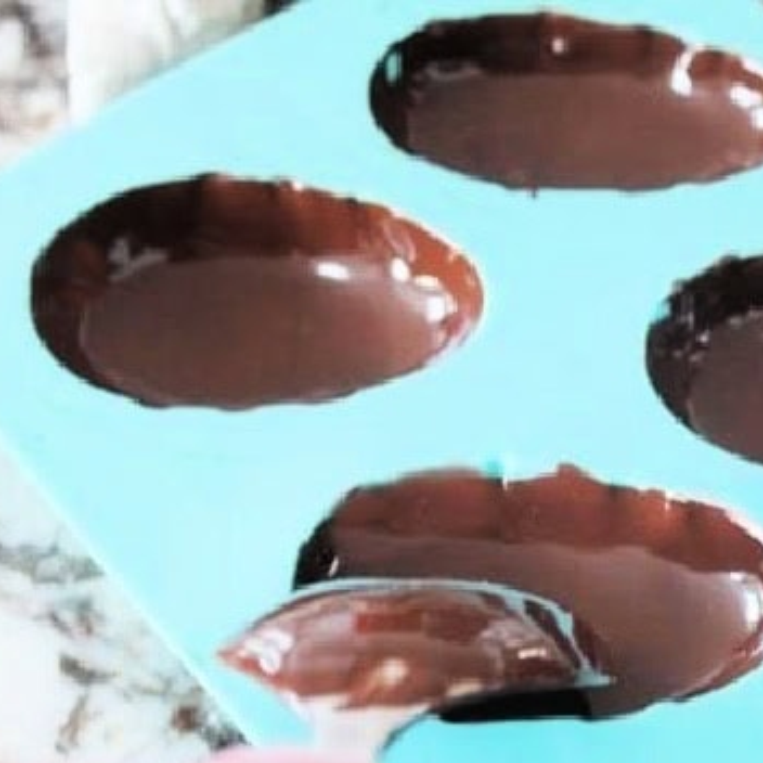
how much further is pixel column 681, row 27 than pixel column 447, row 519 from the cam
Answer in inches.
3.1
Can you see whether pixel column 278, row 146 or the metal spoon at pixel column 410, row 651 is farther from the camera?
pixel column 278, row 146
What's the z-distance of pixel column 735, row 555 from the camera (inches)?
17.9
